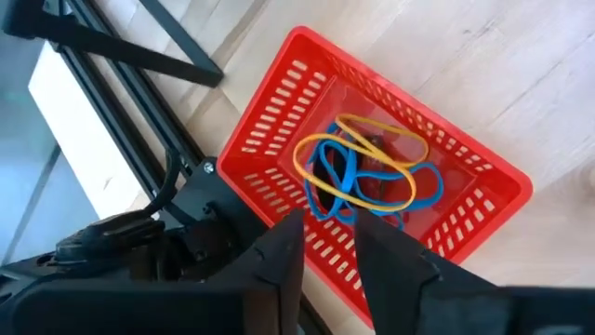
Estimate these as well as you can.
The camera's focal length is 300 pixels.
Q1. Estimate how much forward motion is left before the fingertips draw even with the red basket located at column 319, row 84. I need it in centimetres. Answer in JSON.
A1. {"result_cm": 13.7}

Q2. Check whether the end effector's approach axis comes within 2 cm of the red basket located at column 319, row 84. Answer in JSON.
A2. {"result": false}

